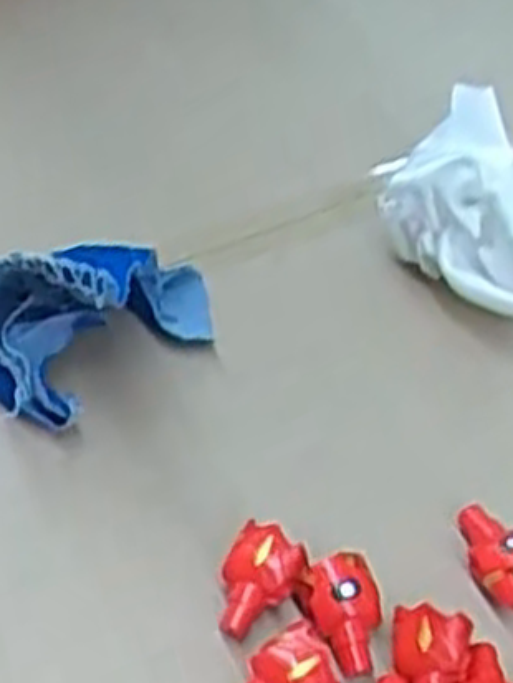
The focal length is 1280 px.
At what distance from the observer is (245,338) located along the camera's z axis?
34.0cm

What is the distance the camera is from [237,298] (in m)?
0.35

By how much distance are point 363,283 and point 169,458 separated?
84 mm

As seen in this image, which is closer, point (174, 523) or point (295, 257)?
point (174, 523)

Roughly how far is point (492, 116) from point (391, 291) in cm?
5.4

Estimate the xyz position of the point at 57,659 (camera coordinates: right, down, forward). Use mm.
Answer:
(-44, 70, 274)

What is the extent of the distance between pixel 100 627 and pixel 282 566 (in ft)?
0.14

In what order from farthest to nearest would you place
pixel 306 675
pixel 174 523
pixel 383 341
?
1. pixel 383 341
2. pixel 174 523
3. pixel 306 675

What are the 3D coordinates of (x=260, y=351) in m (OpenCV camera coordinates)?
(0.001, 0.003, 0.338)

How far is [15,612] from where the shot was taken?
281mm

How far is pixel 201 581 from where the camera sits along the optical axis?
0.29m

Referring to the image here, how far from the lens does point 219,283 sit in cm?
35.3

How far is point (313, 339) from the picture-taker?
1.130 feet

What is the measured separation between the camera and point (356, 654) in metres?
0.27

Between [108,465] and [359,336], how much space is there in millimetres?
81

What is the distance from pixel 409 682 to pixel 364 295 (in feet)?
0.41

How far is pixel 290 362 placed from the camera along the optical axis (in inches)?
13.32

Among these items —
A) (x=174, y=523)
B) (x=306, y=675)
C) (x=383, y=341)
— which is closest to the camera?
(x=306, y=675)

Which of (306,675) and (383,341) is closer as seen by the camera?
(306,675)

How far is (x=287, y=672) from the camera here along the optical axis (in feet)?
0.86

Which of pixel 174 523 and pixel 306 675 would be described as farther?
pixel 174 523

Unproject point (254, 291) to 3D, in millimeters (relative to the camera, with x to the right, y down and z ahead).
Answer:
(-1, -13, 354)
